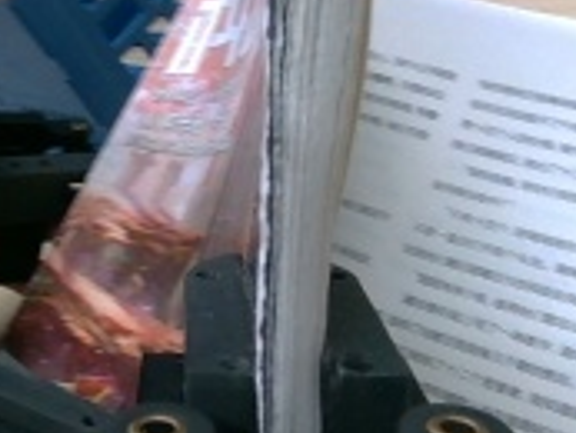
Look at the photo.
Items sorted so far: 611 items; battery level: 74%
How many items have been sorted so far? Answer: 611 items
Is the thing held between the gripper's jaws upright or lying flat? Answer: It is standing upright between the jaws.
If you measured straight from the surface at (x=571, y=124) to the point located at (x=301, y=118) with a ruler, what would you get? Tell me briefly. Answer: 17.5 cm or so.
What is the distance between the surface at (x=521, y=121) and the surface at (x=354, y=234), measured point to point? Tell me briefly. Answer: They're about 6.1 cm apart.
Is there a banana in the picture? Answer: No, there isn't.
Which is farther from the spot the photo was taken from, the surface at (x=354, y=234) or the surface at (x=321, y=148)? Tell me briefly. Answer: Farther: the surface at (x=354, y=234)
Estimate the camera's range to the surface at (x=517, y=294). Tell me briefly. Answer: Estimated at 19.4 cm.
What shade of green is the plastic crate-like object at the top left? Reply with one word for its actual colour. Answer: Blue
